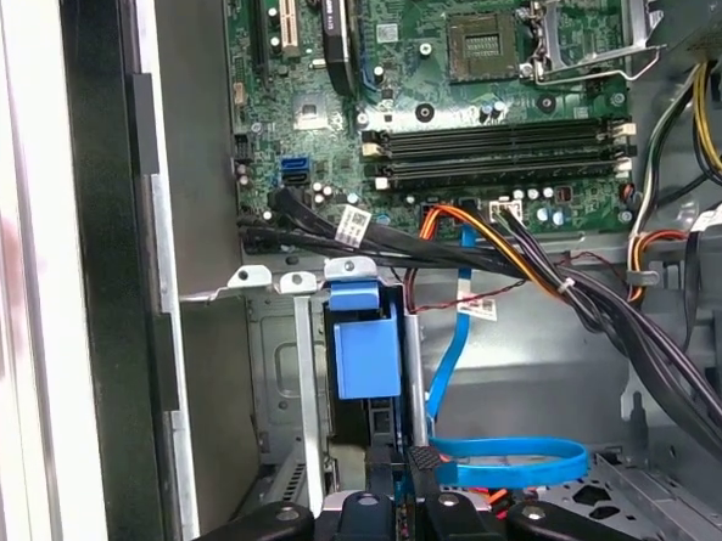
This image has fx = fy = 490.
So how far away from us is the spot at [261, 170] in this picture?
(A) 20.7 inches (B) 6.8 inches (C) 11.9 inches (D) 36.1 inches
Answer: (C)
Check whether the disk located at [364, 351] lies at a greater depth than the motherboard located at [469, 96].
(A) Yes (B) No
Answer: (B)
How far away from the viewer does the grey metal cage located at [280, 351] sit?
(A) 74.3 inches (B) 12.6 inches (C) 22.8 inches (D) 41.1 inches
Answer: (B)
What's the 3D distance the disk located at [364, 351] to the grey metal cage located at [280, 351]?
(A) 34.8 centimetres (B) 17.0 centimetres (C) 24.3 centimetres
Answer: (B)
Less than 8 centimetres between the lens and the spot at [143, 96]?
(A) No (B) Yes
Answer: (A)
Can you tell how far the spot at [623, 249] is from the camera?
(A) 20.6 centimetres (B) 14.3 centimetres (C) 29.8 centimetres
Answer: (C)
